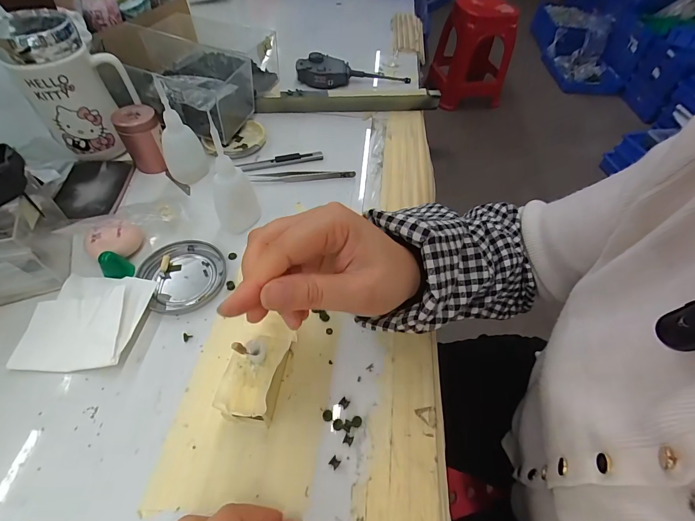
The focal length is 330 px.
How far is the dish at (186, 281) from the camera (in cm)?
32.1
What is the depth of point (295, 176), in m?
0.41
